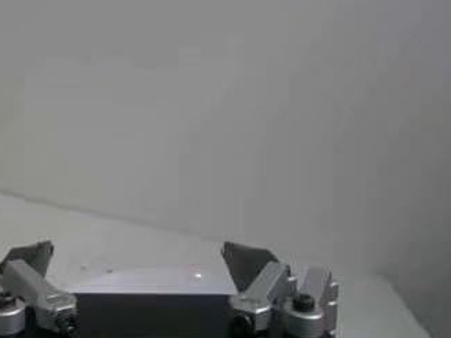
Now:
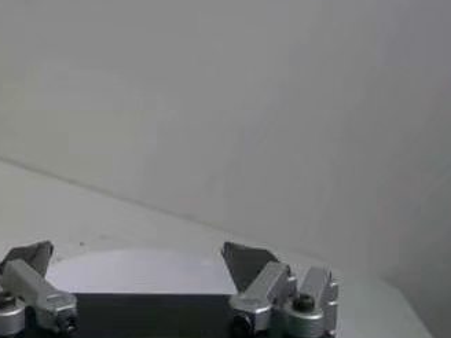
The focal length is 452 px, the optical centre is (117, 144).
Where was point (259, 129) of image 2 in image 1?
[244, 142]
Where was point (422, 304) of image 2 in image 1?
[417, 294]
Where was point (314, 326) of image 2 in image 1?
on the gripper
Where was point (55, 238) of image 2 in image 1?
[60, 265]
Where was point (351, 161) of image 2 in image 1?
[334, 165]
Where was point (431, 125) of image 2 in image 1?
[405, 125]
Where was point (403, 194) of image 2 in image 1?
[386, 192]
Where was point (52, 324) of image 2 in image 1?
on the gripper
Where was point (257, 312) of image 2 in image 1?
on the gripper
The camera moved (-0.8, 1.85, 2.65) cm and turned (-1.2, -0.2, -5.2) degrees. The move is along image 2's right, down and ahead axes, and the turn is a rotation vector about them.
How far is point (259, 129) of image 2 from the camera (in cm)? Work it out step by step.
Same point in image 1: (244, 142)
Lens distortion: small
Without the rotation = (244, 142) rotated by (1.2, 0.2, 5.2) degrees = (246, 144)
Disparity in y = 144 - 129 = 15 px
Pixels from centre = 144 - 144 = 0 px
Depth = (focal length · move down - pixels from centre · move ahead) / disparity = (452 · 1.85 - 0 · 2.65) / 15 = (836.2 - 0) / 15 = 836.2 / 15 = 55.7 cm
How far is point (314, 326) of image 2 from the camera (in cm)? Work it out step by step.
Same point in image 1: it moves with the camera, so can't triangulate
Estimated depth ≈ 14.7 cm
